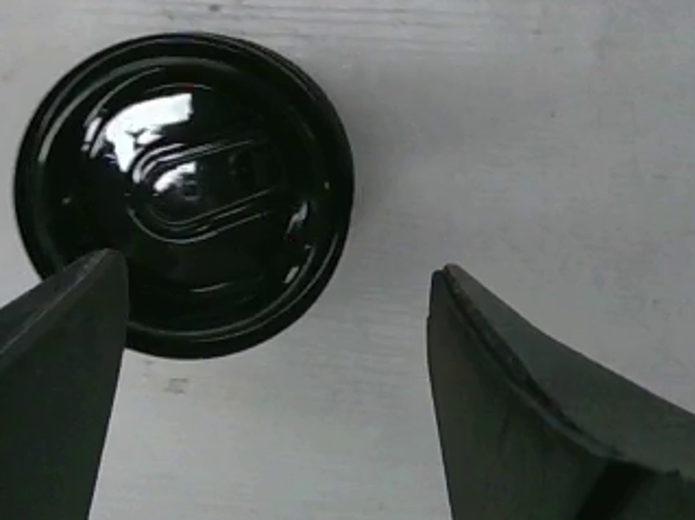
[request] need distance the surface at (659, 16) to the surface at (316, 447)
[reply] That's roughly 18.2 centimeters.
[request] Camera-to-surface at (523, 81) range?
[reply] Somewhere near 27.2 centimeters.
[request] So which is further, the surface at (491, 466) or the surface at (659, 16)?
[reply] I'd go with the surface at (659, 16).
